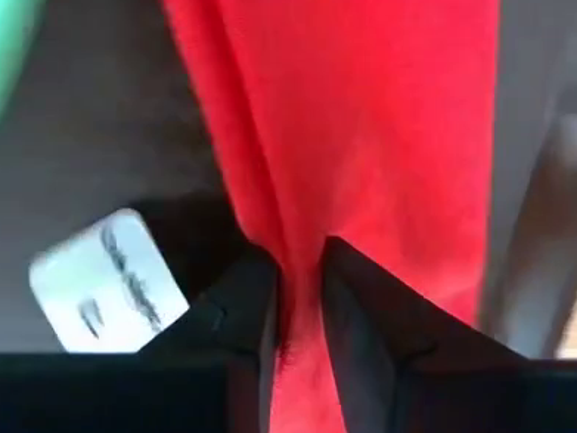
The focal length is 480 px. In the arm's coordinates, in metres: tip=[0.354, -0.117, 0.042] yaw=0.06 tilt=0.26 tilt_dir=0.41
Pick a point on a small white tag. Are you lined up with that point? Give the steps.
Small white tag: at (108, 281)
Spot straight below the gripper: (281, 229)
Error right in the image ≈ -0.047 m
Error up in the image ≈ -0.018 m
Image right, in the arm's axes = (cos(yaw), sin(yaw)) = (cos(0.06), sin(0.06)) = (0.998, 0.060)
Image up, in the arm's axes = (-sin(yaw), cos(yaw)) = (-0.060, 0.998)
Move = error right × image right + error up × image up = -0.047 × (0.998, 0.060) + (-0.018) × (-0.060, 0.998) = (-0.046, -0.021) m
Goal = tip + move = (0.354, -0.117) + (-0.046, -0.021) = (0.308, -0.138) m
Distance to move = √((-0.046)² + (-0.021)²) = 0.051 m
Lined up (within 0.02 m)? 0.051 ≥ 0.02, so no
